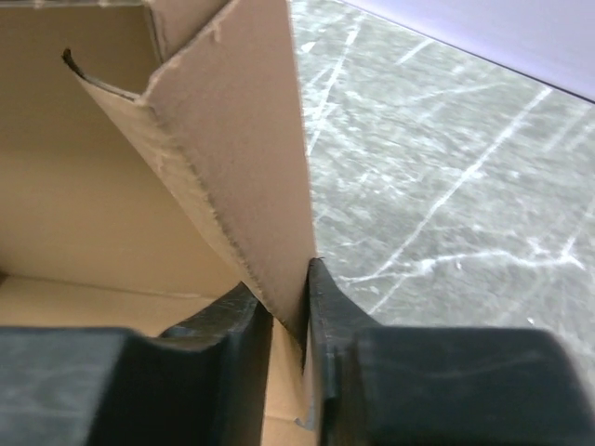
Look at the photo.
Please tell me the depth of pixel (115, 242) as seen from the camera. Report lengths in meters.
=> 0.213 m
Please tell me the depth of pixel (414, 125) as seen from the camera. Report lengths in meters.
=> 0.401 m
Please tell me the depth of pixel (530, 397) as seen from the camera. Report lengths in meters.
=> 0.030 m
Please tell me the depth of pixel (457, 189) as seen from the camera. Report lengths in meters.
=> 0.373 m
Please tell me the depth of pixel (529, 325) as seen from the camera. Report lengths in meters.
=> 0.323 m
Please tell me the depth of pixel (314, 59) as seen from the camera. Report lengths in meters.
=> 0.436 m
